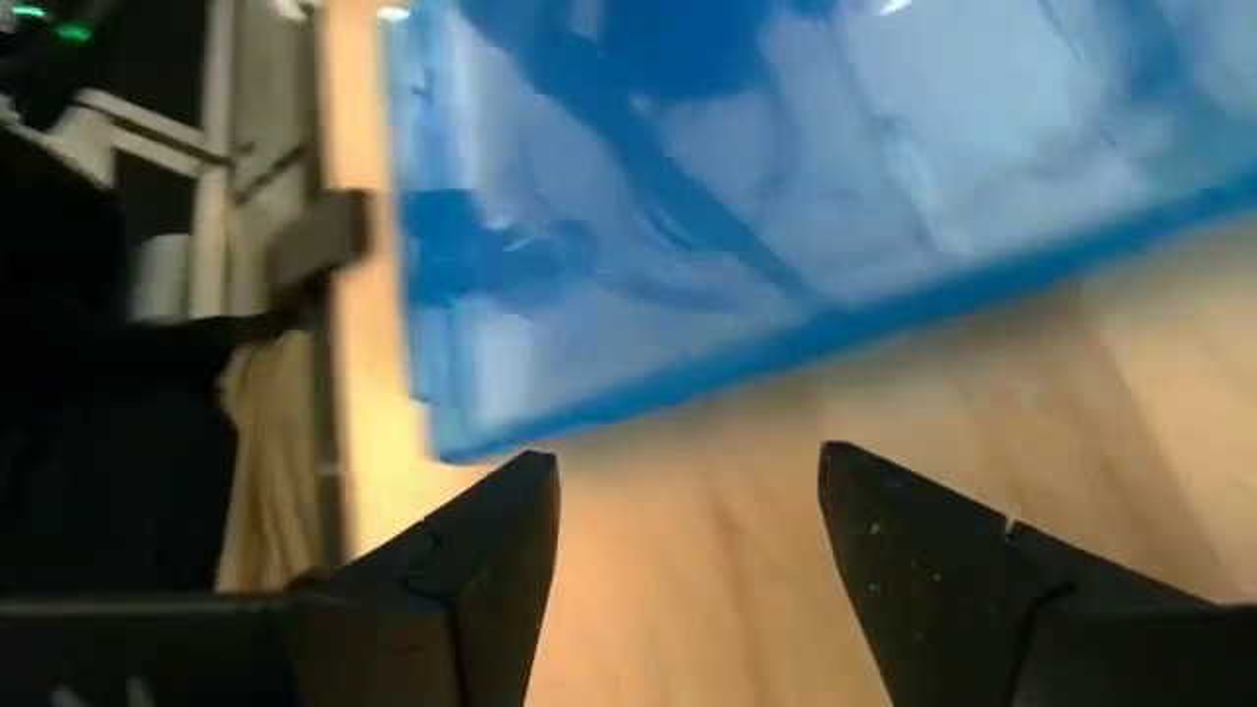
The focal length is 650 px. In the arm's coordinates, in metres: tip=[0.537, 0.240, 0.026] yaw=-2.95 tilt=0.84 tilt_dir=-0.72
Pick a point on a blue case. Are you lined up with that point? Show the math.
Blue case: at (727, 185)
Spot straight below the gripper: (754, 477)
Error right in the picture ≈ -0.001 m
Error up in the picture ≈ 0.063 m
Picture right, in the arm's axes = (cos(yaw), sin(yaw)) = (cos(-2.95), sin(-2.95)) = (-0.982, -0.190)
Picture up, in the arm's axes = (-sin(yaw), cos(yaw)) = (0.190, -0.982)
Move = error right * picture right + error up * picture up = -0.001 * (-0.982, -0.190) + 0.063 * (0.190, -0.982) = (0.013, -0.062) m
Goal = tip + move = (0.537, 0.240) + (0.013, -0.062) = (0.550, 0.178) m
Distance to move = sqrt(0.013^2 + (-0.062)^2) = 0.063 m
Lined up (within 0.02 m)? 0.063 >= 0.02, so no
